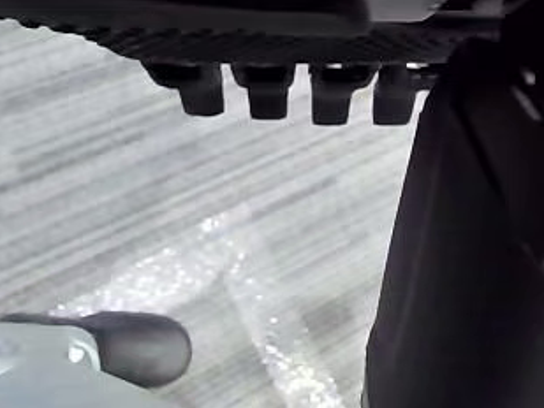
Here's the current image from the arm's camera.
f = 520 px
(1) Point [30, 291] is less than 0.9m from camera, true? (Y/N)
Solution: Y
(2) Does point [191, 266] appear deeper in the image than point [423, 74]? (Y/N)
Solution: Y
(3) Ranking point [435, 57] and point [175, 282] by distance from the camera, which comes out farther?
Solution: point [175, 282]
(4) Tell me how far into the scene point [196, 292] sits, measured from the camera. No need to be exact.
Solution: about 0.59m
